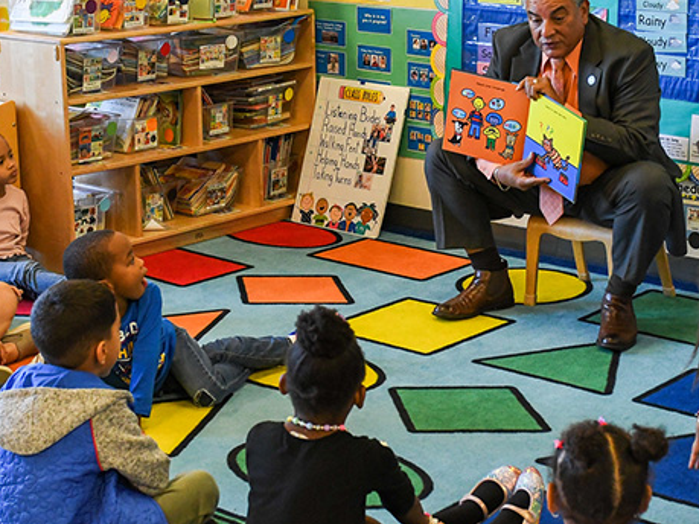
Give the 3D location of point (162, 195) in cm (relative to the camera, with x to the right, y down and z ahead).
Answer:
(-76, -27, 499)

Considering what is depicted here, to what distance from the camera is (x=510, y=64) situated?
421 centimetres

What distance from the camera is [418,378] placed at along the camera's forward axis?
3587 millimetres

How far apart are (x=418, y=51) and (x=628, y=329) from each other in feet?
5.72

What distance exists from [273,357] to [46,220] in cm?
140

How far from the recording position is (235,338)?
12.0 feet

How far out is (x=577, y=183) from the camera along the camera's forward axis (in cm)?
384

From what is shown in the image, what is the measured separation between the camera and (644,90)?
13.0 ft

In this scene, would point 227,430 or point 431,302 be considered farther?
point 431,302

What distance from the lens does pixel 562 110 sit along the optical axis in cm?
380

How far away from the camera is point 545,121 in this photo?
391 cm

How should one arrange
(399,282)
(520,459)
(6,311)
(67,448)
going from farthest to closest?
(399,282), (6,311), (520,459), (67,448)

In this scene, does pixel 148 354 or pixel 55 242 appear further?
pixel 55 242

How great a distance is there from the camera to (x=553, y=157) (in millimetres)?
3912

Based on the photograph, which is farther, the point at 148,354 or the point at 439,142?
the point at 439,142

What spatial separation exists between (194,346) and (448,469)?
85 cm

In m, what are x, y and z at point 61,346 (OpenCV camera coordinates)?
(-0.54, 0.16, 2.34)

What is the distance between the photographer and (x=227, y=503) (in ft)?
9.35

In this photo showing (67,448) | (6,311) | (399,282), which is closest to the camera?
(67,448)

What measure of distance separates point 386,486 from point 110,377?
47.9 inches

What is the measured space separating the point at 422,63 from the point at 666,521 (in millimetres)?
2766

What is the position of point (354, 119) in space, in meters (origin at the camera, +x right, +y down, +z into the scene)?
(0.02, -0.62, 5.30)

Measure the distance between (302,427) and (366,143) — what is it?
312 cm
